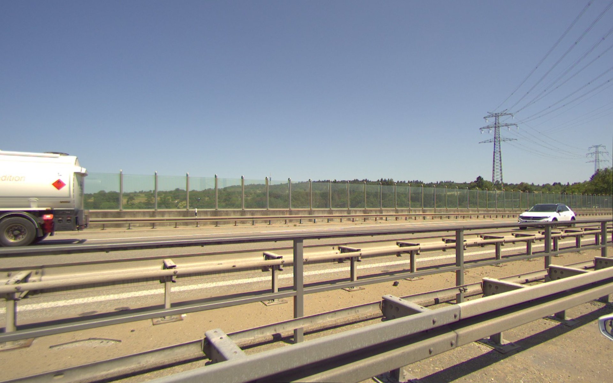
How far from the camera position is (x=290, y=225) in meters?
22.0

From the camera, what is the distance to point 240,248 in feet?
33.9

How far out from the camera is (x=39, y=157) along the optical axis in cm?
1161

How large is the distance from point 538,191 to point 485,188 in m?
13.9

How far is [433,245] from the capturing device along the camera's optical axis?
5704 mm

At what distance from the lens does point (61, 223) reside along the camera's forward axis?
1178 cm

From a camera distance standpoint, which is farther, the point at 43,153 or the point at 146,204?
the point at 146,204

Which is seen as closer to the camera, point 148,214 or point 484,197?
point 148,214

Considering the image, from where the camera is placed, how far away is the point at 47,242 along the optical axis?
38.9ft

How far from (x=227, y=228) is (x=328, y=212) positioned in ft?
31.4

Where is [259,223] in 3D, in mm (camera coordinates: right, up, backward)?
(-3581, -2080, -22611)

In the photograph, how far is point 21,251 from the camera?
954 centimetres

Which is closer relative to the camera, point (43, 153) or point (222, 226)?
point (43, 153)

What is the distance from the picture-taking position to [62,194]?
457 inches

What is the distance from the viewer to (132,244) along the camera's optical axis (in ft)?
37.7

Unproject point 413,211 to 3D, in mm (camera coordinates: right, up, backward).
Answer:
(10499, -1742, -31516)

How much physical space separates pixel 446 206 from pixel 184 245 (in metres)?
32.3

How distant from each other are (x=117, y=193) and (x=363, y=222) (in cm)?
1724

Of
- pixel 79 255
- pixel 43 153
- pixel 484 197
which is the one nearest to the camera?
pixel 79 255

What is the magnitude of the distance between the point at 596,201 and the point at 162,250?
75992 mm

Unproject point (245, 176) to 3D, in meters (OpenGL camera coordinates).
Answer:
(-4.81, 1.23, -24.01)

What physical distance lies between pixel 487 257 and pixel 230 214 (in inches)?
687

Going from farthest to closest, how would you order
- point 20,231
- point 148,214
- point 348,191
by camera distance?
1. point 348,191
2. point 148,214
3. point 20,231
